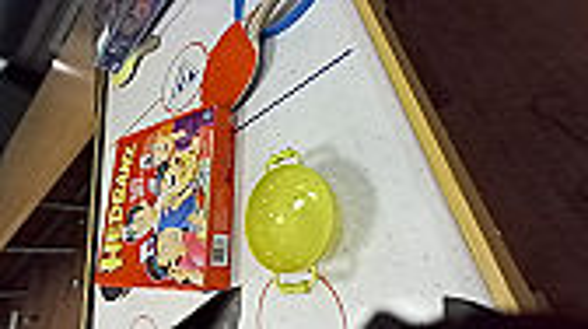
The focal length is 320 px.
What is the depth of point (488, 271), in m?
0.237
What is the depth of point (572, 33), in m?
0.846
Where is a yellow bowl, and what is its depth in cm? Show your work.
Location: (292, 218)
Edge pixels: (266, 268), (317, 176)
Apparent size = sqrt((317 - 266)^2 + (268 - 176)^2) = 105 px
Actual size: about 11.4 cm
Depth = focal length * actual size / apparent size = 320 * 11.4 / 105 = 34.7 cm
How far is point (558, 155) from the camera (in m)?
0.815
